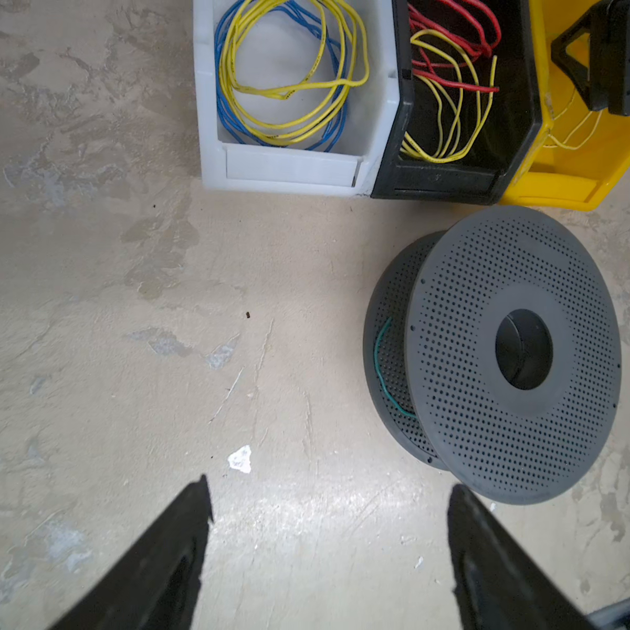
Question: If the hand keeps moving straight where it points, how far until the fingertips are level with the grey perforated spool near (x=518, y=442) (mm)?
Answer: 114mm

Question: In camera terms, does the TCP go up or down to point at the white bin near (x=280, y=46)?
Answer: Up

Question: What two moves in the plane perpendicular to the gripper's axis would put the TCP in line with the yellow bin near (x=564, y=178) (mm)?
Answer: Right 217mm / up 41mm

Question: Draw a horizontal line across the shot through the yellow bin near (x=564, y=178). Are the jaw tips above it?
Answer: No

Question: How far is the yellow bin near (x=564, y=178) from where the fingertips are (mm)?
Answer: 347mm

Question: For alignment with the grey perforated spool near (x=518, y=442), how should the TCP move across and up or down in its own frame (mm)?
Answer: Right 134mm / down 101mm

